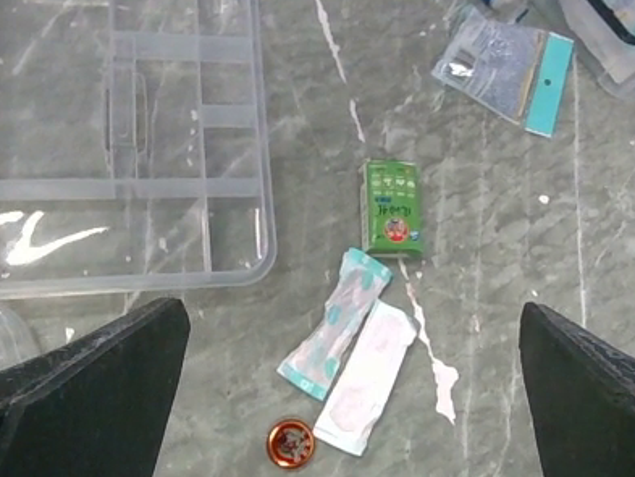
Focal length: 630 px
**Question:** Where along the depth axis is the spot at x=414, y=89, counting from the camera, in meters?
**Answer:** Around 0.431 meters.

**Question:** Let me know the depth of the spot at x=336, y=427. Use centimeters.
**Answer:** Around 35.3 centimeters.

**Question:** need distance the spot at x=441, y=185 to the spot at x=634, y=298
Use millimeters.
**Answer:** Around 158 millimeters.

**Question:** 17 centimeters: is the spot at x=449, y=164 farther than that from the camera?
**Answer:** Yes.

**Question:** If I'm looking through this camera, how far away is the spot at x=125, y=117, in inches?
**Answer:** Around 15.1 inches.

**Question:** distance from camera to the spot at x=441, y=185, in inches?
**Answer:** Around 16.3 inches.

